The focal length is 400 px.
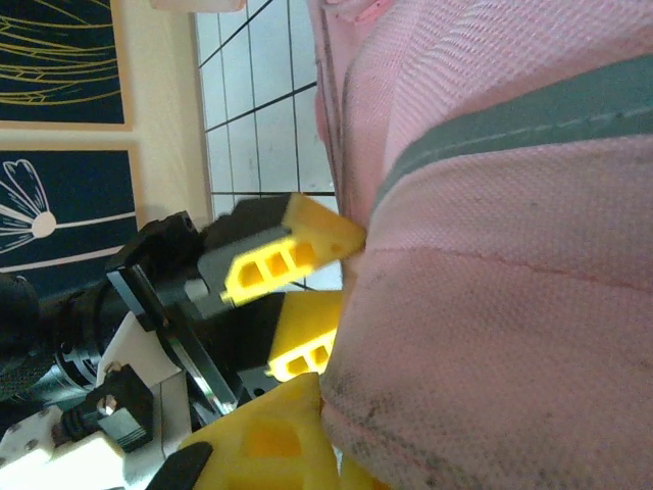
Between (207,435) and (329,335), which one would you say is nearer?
(207,435)

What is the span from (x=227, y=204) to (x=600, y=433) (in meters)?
0.606

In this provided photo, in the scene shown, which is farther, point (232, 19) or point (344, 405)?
point (232, 19)

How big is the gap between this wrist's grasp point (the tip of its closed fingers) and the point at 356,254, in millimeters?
89

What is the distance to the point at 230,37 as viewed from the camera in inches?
20.50

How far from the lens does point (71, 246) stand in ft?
2.141

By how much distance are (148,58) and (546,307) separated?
773 mm

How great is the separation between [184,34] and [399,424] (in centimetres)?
79.2

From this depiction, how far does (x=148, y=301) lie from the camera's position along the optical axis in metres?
0.166

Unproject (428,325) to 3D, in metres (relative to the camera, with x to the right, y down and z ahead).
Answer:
(0.018, 0.013, 0.071)

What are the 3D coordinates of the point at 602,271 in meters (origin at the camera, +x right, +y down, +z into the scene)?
(0.042, 0.003, 0.060)

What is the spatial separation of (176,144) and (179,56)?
15.0 centimetres

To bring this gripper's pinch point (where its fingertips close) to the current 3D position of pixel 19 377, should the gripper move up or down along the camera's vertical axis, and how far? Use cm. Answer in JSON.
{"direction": "down", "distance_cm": 2.4}

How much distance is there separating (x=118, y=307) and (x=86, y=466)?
8.5cm

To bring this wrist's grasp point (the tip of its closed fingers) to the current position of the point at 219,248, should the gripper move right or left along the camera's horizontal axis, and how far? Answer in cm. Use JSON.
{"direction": "left", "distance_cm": 4.4}

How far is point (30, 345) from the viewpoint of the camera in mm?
177

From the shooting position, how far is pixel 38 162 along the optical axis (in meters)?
0.616

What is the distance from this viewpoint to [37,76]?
0.604 metres

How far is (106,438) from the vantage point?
11.8 centimetres

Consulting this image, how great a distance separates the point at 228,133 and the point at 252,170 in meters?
0.098

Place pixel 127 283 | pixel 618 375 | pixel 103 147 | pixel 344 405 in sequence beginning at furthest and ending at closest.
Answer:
pixel 103 147, pixel 127 283, pixel 344 405, pixel 618 375

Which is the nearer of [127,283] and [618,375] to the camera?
[618,375]

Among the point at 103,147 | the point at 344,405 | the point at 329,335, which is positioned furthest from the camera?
the point at 103,147

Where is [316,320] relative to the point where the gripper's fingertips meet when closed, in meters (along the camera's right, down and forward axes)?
(-0.007, 0.001, 0.108)

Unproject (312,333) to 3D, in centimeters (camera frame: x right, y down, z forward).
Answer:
(-0.6, 4.0, 19.3)

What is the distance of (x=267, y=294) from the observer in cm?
23.8

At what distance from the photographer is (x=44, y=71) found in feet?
1.995
